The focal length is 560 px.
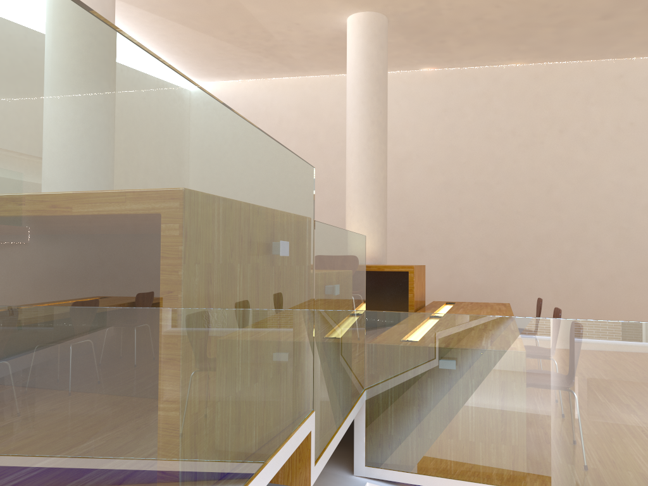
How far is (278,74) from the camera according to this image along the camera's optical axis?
7.66 m

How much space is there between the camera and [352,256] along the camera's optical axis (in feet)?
8.02

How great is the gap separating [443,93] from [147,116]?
6834 mm

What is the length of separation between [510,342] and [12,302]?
2.35 meters

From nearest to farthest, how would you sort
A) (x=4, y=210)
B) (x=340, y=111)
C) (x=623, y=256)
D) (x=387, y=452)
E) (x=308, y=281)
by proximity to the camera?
(x=4, y=210) → (x=308, y=281) → (x=387, y=452) → (x=623, y=256) → (x=340, y=111)

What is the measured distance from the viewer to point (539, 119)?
6809mm

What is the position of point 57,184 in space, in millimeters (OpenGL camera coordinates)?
(-287, 63, -605)

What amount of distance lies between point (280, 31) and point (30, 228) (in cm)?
617

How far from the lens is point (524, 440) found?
2.52 m

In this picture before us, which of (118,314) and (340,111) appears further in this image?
(340,111)

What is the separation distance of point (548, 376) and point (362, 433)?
36.7 inches

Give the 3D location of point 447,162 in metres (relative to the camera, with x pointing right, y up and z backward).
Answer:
(1.57, 1.02, -7.11)

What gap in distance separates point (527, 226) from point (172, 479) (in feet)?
21.5

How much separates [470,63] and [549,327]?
522cm

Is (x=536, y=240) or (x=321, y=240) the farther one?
(x=536, y=240)

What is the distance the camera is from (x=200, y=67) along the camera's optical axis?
24.6 feet

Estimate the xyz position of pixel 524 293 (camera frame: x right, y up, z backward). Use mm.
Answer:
(2432, -609, -6794)

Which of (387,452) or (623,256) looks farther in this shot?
(623,256)

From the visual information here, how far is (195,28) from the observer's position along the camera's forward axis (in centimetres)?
619

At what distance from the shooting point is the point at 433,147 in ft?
23.5

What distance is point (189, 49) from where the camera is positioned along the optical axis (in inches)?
270

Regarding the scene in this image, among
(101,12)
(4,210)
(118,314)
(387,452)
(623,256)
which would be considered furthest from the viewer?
(623,256)

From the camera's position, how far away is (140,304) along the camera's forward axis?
0.77 meters
